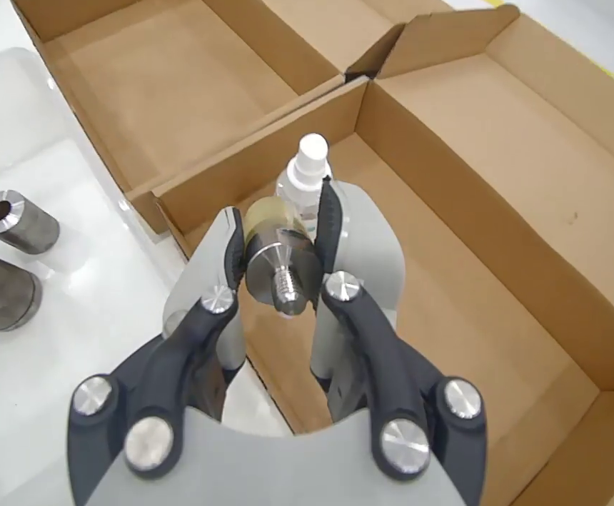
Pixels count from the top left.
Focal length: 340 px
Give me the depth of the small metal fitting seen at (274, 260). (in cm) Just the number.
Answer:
11.0
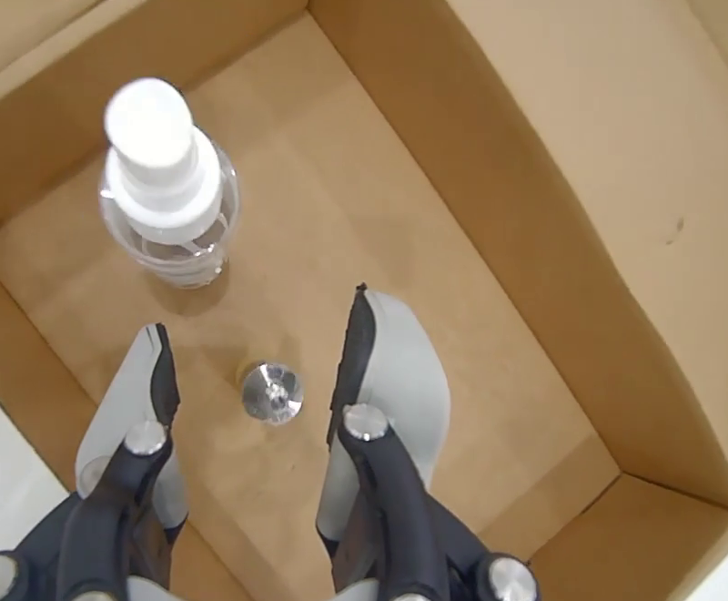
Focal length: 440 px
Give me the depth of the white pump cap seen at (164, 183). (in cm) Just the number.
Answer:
8.2
